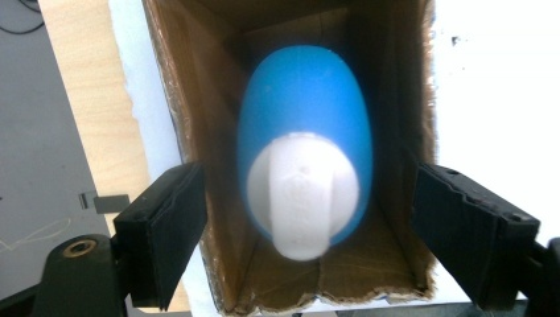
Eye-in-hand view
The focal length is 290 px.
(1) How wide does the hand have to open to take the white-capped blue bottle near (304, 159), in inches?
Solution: 2.0 inches
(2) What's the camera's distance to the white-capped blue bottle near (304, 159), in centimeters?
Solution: 7.9 centimeters
